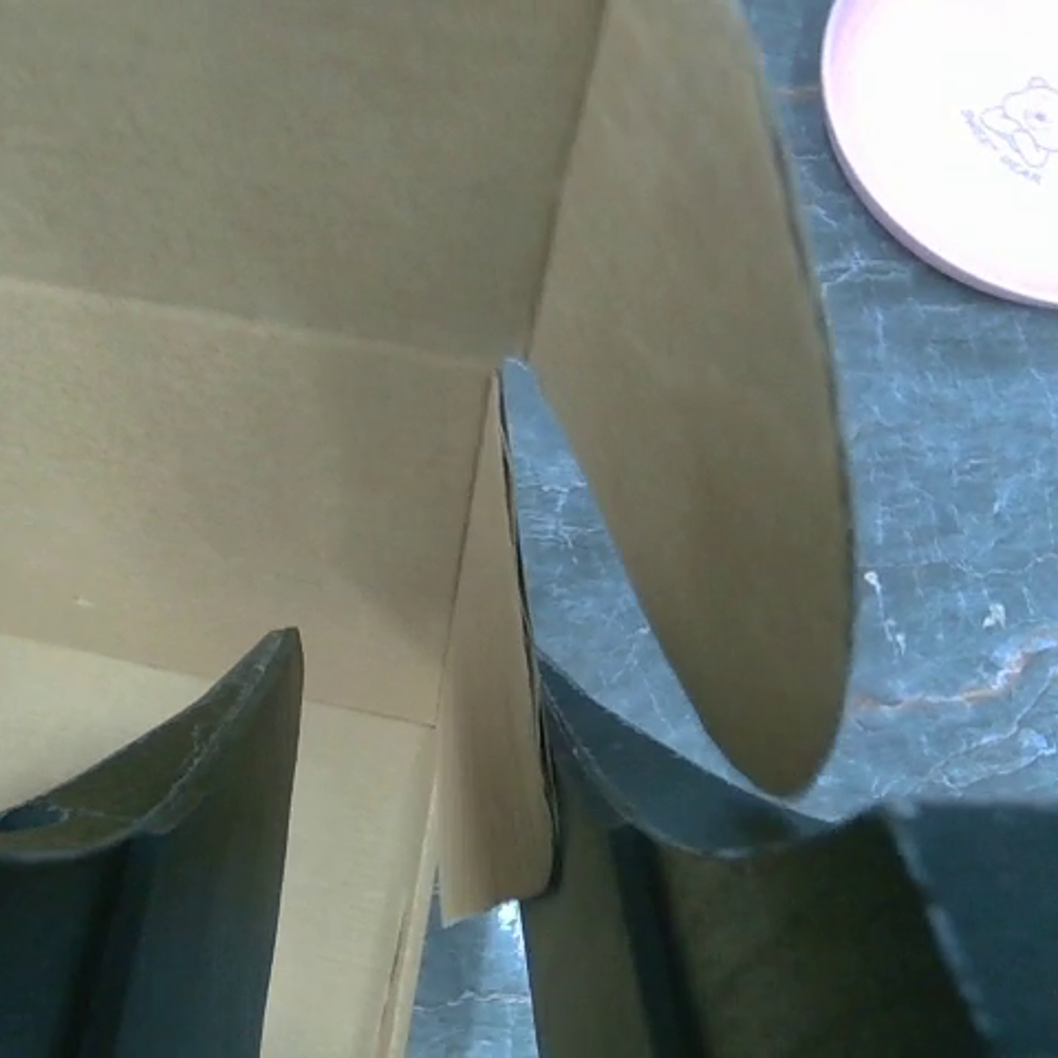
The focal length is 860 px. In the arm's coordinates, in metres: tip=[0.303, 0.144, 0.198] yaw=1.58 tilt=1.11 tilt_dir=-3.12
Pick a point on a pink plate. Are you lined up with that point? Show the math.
Pink plate: pixel (973, 109)
Going straight down, the gripper lands at: (418, 697)
Error right in the image ≈ 0.242 m
Error up in the image ≈ 0.248 m
Image right, in the arm's axes = (cos(yaw), sin(yaw)) = (cos(1.58), sin(1.58)) = (-0.009, 1.000)
Image up, in the arm's axes = (-sin(yaw), cos(yaw)) = (-1.000, -0.009)
Move = error right × image right + error up × image up = 0.242 × (-0.009, 1.000) + 0.248 × (-1.000, -0.009) = (-0.250, 0.240) m
Target = tip + move = (0.303, 0.144) + (-0.250, 0.240) = (0.053, 0.384) m
Length of the move = √((-0.250)² + 0.240²) = 0.347 m
Lined up (within 0.02 m)? 0.347 ≥ 0.02, so no
